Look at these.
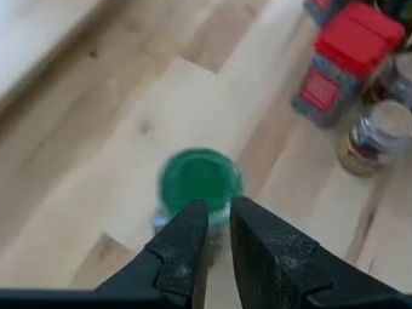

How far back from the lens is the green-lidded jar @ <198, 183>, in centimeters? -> 20.4 cm
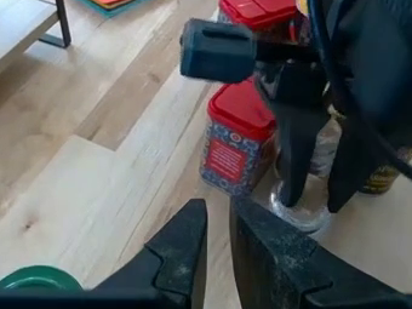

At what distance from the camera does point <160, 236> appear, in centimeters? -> 7.9 cm
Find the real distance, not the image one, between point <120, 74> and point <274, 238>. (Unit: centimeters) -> 34.0 cm
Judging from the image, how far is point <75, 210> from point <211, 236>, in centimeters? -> 10.5 cm
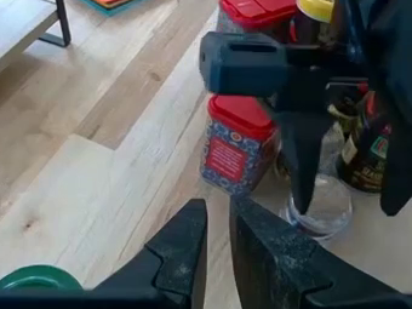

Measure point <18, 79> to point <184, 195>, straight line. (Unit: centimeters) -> 20.6 cm
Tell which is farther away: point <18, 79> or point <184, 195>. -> point <18, 79>
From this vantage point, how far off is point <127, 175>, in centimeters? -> 31.8 cm
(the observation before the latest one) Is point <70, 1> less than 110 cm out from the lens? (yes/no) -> yes
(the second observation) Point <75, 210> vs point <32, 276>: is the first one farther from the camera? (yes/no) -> yes
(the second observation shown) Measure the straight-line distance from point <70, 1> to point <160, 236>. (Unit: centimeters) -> 45.4 cm
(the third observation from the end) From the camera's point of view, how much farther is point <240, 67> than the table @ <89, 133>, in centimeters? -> 5.1 cm
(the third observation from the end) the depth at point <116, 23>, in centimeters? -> 39.7 cm
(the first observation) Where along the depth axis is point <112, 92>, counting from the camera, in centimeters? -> 35.6 cm
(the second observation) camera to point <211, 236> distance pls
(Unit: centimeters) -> 29.4 cm
